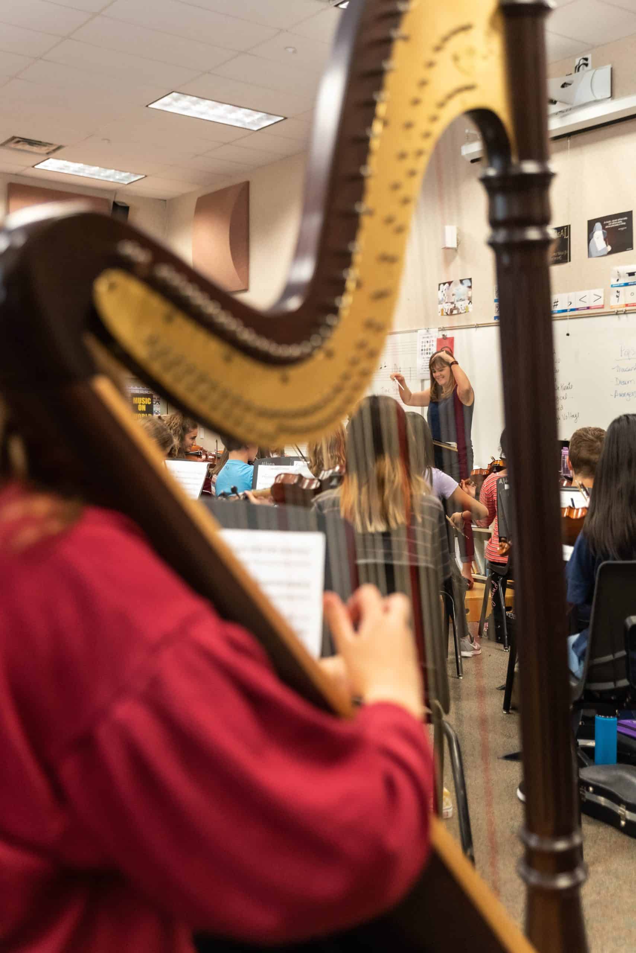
depth from camera for the sheet music at pixel (284, 581)
(in meters) Tell me briefly.
Looks like 3.31 meters.
depth from camera for point (72, 456)
(in meters) Tell me briefly.
Looks like 2.85 meters.
depth from camera for point (205, 644)
(in meters) Tell me briefly.
Looks like 2.81 meters.
depth from camera for point (500, 188)
(in meters) Tell me briefly.
Looks like 3.43 meters.
